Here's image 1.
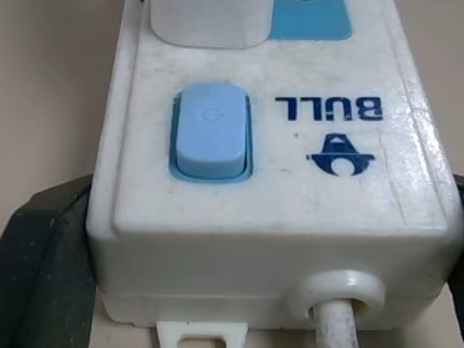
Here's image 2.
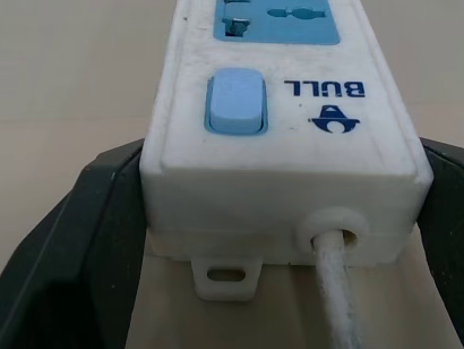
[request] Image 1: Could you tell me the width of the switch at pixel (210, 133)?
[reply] about 12 millimeters
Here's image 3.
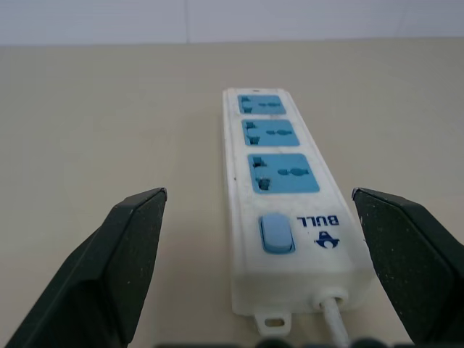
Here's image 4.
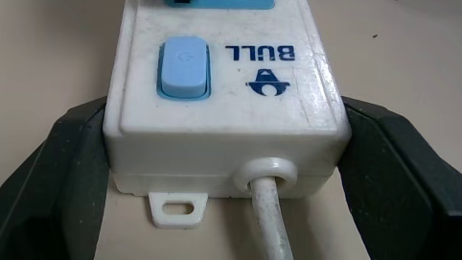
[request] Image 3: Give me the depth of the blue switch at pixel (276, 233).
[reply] about 113 millimeters
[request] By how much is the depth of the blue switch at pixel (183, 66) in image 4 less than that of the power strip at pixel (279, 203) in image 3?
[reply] 39 millimeters
